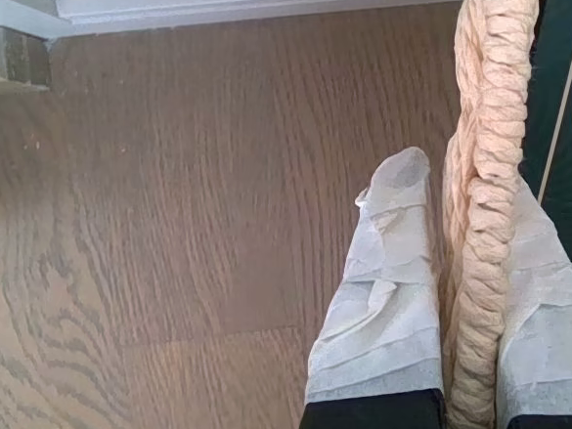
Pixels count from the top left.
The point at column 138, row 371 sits 51.3 cm from the camera.
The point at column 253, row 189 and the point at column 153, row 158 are 7.5 cm apart.
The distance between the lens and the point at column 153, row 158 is 48.4 cm.
